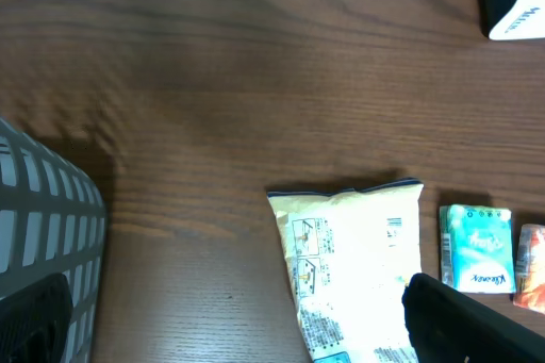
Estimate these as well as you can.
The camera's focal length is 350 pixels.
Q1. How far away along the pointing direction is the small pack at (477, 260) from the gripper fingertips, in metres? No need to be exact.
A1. 0.16m

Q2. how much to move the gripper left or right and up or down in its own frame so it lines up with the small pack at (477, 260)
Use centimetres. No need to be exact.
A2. Right 21cm, down 12cm

